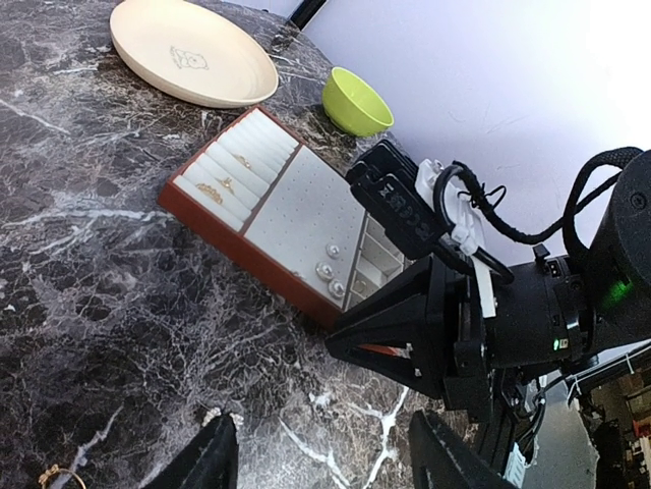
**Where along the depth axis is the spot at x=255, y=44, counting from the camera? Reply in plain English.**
Roughly 15.0 inches from the viewpoint.

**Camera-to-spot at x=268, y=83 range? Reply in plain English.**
About 14.0 inches from the camera.

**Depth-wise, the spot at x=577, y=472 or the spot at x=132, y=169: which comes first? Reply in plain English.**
The spot at x=132, y=169 is closer.

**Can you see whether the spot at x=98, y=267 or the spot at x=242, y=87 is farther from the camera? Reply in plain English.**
The spot at x=242, y=87, I'd say.

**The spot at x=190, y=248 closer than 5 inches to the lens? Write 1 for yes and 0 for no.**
0

